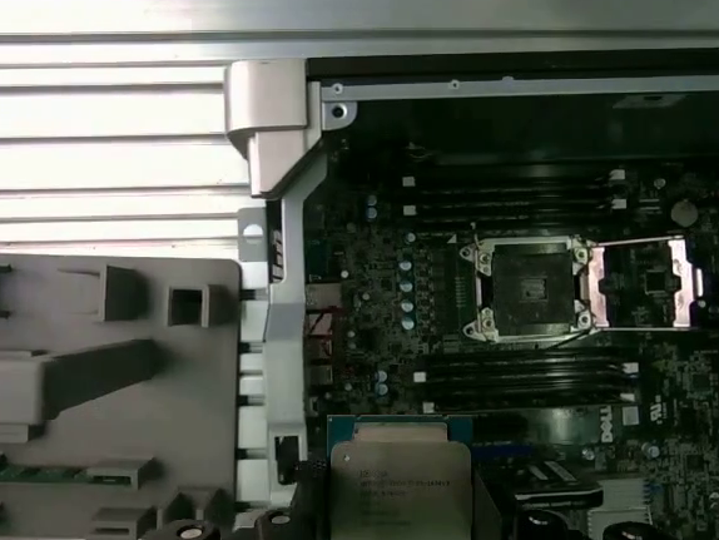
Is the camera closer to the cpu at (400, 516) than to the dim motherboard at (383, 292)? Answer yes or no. Yes
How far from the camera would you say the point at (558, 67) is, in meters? Roughly 0.21 meters
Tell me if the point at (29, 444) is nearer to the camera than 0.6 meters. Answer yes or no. Yes
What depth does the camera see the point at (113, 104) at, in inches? Roughly 15 inches
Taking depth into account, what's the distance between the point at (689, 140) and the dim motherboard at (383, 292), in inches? Roughly 9 inches
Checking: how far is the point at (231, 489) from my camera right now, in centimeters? Roughly 36 centimeters
